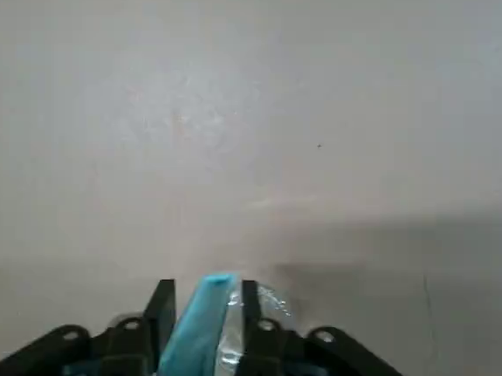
How far away is the blue cloth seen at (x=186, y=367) from the hand's fingertips? Reply in plain English.
=> Straight-line range from the fingertips to the blue cloth: 3.5 centimeters.
